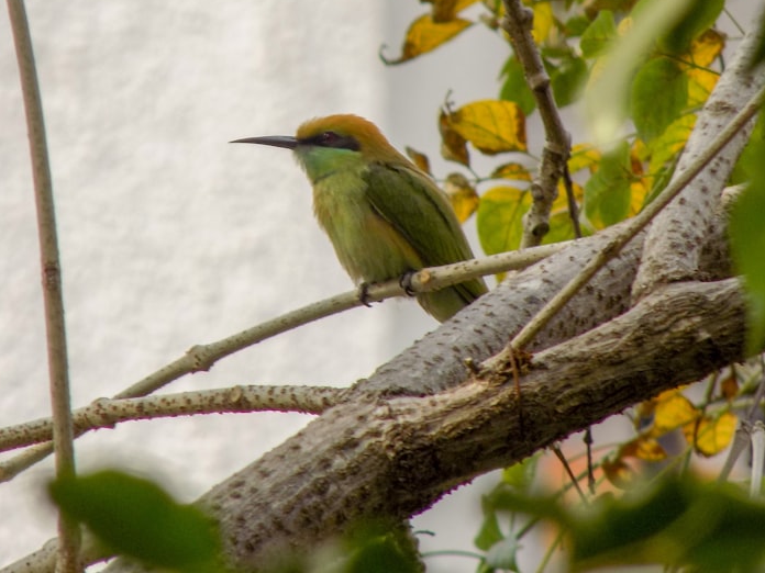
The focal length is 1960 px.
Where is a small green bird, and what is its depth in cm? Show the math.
Location: (379, 206)
Edges: (302, 125), (467, 303)
Size in pixels = √((467 − 302)² + (303 − 125)²) = 243 px
True size ≈ 10.0 cm
Depth = focal length × true size / size in pixels = 1960 × 10.0 / 243 = 80.7 cm
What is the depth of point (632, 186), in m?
0.61
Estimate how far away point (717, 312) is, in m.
0.43
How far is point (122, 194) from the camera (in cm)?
92.8
